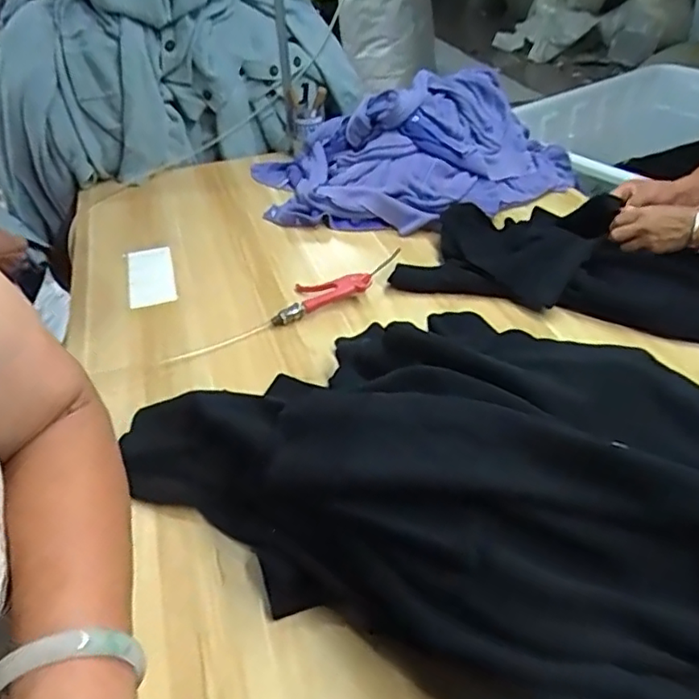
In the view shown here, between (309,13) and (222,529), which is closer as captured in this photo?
(222,529)

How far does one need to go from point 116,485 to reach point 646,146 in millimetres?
2233

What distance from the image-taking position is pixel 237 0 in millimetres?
1405

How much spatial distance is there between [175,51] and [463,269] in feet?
2.665

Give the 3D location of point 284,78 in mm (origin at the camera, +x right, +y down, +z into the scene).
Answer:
(-142, -592, 1325)

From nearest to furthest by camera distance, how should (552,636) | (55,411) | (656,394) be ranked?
(55,411) < (552,636) < (656,394)

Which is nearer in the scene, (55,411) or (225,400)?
(55,411)

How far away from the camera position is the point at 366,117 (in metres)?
1.202

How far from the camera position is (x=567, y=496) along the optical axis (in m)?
0.465

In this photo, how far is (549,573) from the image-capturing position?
1.467 feet

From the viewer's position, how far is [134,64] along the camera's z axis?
1.266 metres

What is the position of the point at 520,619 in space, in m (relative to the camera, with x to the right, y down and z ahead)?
(0.125, 0.197, 0.441)

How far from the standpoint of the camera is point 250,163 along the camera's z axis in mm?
1367

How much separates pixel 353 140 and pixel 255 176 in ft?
0.799

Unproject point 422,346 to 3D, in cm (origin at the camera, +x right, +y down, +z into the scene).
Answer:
(7.3, -0.3, 60.7)

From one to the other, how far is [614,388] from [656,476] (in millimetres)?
98

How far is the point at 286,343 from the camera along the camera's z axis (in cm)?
87.4

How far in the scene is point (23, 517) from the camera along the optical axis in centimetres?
31.1

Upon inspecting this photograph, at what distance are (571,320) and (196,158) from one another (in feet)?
3.161

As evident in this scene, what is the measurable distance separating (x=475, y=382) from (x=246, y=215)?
0.791m

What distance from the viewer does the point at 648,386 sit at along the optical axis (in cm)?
53.0

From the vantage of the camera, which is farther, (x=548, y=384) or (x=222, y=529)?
(x=222, y=529)

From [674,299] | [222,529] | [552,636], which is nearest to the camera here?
[552,636]
